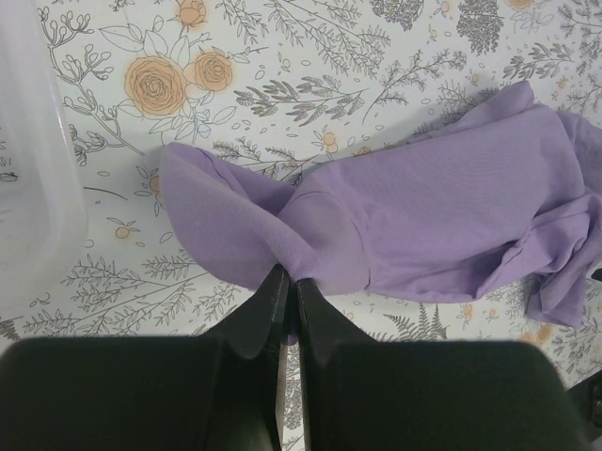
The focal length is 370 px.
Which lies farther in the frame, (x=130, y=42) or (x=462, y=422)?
(x=130, y=42)

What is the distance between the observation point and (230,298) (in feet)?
0.97

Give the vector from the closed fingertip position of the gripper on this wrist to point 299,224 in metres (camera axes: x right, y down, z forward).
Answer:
(0.005, -0.021, 0.098)

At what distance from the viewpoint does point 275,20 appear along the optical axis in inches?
10.61

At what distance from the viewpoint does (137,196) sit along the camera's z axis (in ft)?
0.84

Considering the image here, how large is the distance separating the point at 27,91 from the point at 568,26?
49.7 centimetres

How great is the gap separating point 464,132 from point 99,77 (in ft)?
0.92

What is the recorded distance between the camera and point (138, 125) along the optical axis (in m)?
0.25

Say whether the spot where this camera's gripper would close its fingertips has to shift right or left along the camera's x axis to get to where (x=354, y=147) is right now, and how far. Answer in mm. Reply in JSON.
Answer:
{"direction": "right", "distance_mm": 53}

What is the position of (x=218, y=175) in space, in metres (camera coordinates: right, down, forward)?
(-0.052, -0.037, 0.257)

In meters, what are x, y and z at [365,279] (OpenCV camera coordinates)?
(0.059, 0.042, 0.304)

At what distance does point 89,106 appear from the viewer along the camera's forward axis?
23.4cm

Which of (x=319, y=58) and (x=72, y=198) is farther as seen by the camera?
(x=319, y=58)

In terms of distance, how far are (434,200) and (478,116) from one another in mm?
88

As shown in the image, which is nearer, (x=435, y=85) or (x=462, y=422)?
(x=462, y=422)

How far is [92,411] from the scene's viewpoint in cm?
2.9

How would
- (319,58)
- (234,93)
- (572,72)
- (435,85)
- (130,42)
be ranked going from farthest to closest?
(572,72), (435,85), (319,58), (234,93), (130,42)

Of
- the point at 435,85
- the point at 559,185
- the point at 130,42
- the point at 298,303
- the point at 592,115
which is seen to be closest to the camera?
the point at 298,303

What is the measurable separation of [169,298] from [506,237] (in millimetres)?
313

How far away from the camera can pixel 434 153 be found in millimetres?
306

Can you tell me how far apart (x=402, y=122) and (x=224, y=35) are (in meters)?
0.17

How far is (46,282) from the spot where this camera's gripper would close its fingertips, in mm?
101

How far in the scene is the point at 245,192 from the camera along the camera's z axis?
26.6 cm

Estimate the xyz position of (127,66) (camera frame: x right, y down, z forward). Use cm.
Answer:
(-10.8, -10.6, 23.8)

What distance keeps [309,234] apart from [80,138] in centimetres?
16.0

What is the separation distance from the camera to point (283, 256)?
0.15 m

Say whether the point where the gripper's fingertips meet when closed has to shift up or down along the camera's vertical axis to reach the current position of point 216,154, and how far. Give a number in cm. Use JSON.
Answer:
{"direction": "up", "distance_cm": 7.3}
